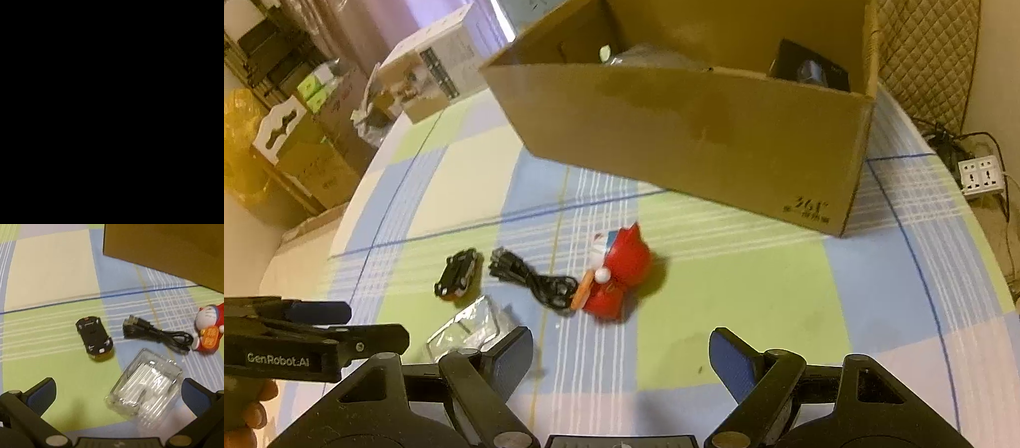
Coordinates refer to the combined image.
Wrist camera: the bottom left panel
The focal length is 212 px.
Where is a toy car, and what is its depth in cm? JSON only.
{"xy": [94, 338], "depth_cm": 25.6}
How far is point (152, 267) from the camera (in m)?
0.348
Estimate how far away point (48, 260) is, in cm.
33.7
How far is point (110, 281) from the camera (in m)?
0.328
